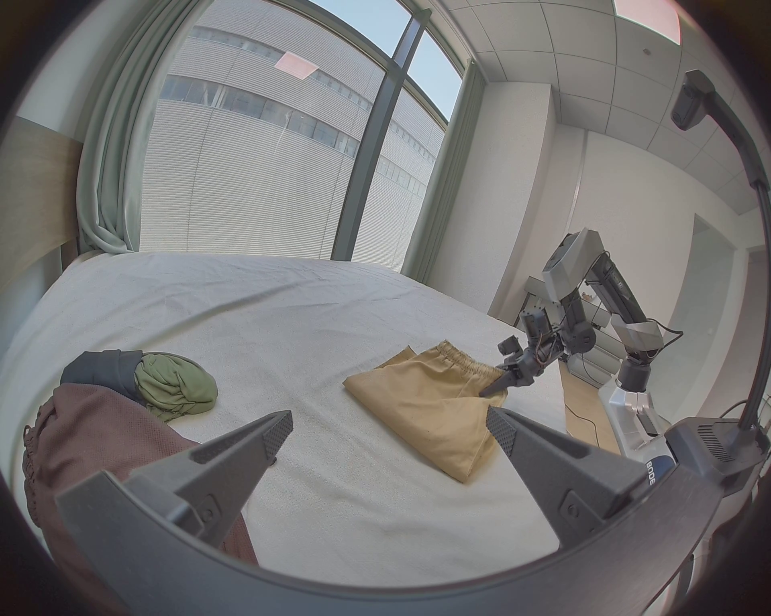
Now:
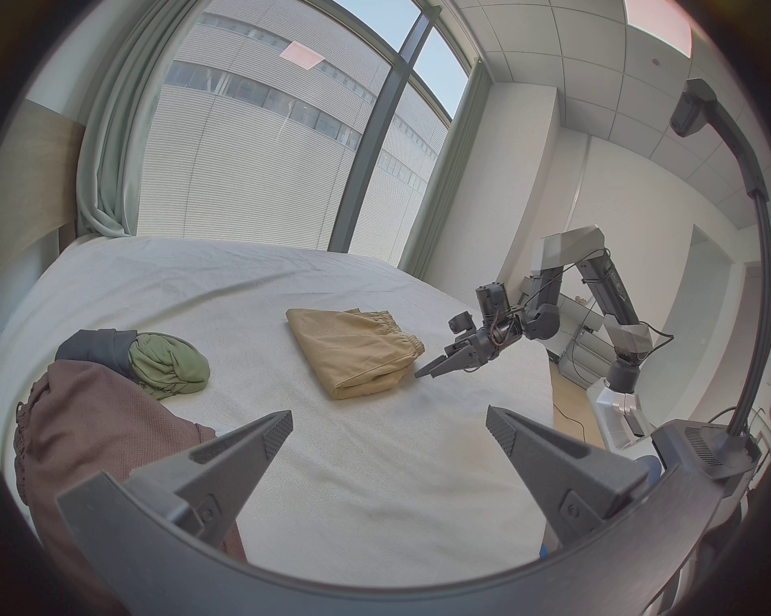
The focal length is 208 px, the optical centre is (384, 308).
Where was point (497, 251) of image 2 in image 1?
[501, 251]
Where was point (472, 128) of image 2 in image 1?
[469, 130]
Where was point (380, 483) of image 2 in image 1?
[395, 499]
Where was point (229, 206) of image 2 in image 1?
[231, 219]
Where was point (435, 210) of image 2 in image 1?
[436, 214]
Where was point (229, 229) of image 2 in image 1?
[232, 242]
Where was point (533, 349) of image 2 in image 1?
hidden
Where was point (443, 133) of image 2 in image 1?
[440, 136]
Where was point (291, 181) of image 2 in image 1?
[291, 191]
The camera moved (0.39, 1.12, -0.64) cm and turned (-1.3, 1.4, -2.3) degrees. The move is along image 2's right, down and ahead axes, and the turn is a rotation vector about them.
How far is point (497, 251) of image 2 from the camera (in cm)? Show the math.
Match in image 1: (501, 251)
Lens distortion: too large to triangulate
Depth by eye ≈ 186.4 cm
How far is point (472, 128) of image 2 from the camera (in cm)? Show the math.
Match in image 1: (469, 130)
Lens distortion: too large to triangulate
Depth by eye ≈ 168.8 cm
